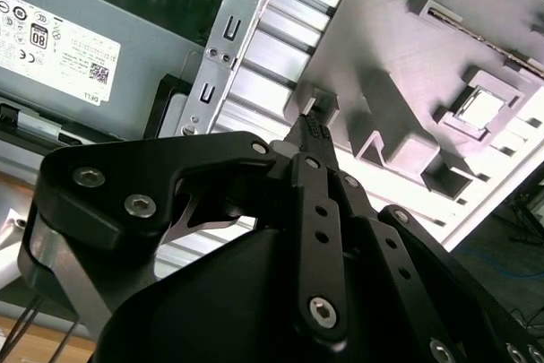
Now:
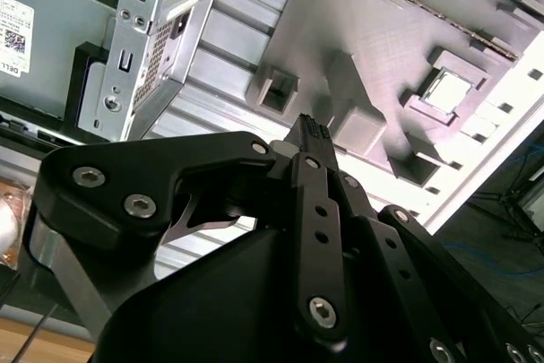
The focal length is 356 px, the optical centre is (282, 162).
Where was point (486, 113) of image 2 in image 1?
[515, 128]
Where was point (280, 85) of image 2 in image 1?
[319, 102]
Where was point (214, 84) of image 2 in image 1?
[253, 100]
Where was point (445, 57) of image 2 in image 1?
[481, 76]
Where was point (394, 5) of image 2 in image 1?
[433, 27]
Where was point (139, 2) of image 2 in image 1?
[227, 41]
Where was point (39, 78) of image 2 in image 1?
[119, 107]
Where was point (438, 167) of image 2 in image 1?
[470, 180]
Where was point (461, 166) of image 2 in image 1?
[488, 178]
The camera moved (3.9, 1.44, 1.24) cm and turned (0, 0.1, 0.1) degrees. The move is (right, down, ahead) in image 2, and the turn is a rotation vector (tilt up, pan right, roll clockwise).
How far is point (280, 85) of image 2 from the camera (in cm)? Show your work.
Match in image 1: (319, 102)
Lens distortion: small
With the camera's turn undone = (319, 102) rotated by (0, -0.1, -0.1) degrees = (318, 102)
Shift in x = 318 − 280 = 38 px
Pixels from centre = 318 − 282 = 36 px
Depth = (focal length × move right − pixels from centre × move ahead) ÷ shift = (356 × 3.9 − 36 × 1.24) ÷ 38 = (1388.4 − 44.64) ÷ 38 = 1343.76 ÷ 38 = 35.4 cm
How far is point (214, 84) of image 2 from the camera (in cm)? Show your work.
Match in image 1: (253, 100)
Lens distortion: small
With the camera's turn undone = (253, 100) rotated by (0, -0.1, -0.1) degrees = (252, 100)
Shift in x = 252 − 214 = 38 px
Pixels from centre = 252 − 282 = -30 px
Depth = (focal length × move right − pixels from centre × move ahead) ÷ shift = (356 × 3.9 − (-30) × 1.24) ÷ 38 = (1388.4 − (-37.2)) ÷ 38 = 1425.6 ÷ 38 = 37.5 cm
